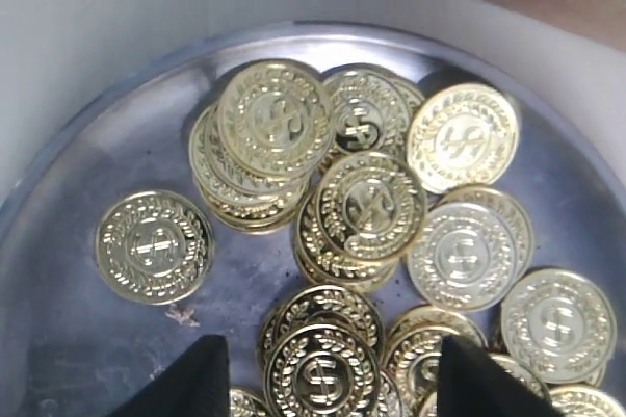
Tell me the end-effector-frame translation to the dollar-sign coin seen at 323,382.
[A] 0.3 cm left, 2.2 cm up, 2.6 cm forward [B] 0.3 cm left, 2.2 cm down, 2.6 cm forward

B

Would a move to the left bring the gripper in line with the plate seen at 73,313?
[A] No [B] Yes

B

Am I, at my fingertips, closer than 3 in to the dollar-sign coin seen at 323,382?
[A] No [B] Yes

B

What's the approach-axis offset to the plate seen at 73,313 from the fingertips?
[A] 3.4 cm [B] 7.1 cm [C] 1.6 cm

A

